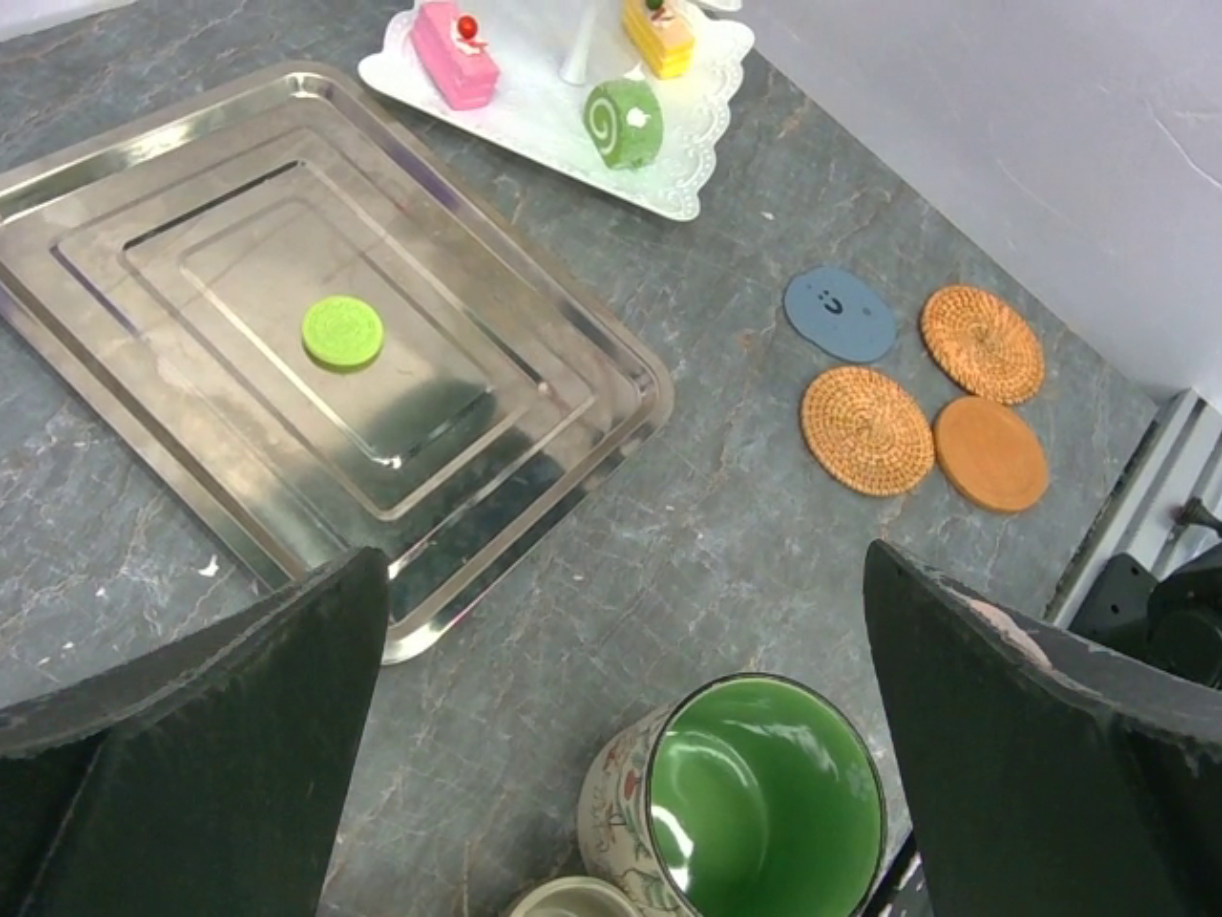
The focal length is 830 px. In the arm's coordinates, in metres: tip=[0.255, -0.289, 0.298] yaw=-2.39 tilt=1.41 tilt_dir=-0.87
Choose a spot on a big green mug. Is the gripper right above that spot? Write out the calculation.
Big green mug: pixel (730, 820)
Spot straight below the gripper: (462, 791)
Offset right in the image ≈ 0.131 m
Offset up in the image ≈ -0.011 m
Image right, in the arm's axes = (cos(yaw), sin(yaw)) = (cos(-2.39), sin(-2.39)) = (-0.731, -0.683)
Image up, in the arm's axes = (-sin(yaw), cos(yaw)) = (0.683, -0.731)
Move = offset right * image right + offset up * image up = 0.131 * (-0.731, -0.683) + (-0.011) * (0.683, -0.731) = (-0.103, -0.081) m
Goal = tip + move = (0.255, -0.289) + (-0.103, -0.081) = (0.152, -0.370) m
Distance to move = sqrt((-0.103)^2 + (-0.081)^2) = 0.131 m
Lined up (within 0.02 m)? 0.131 >= 0.02, so no
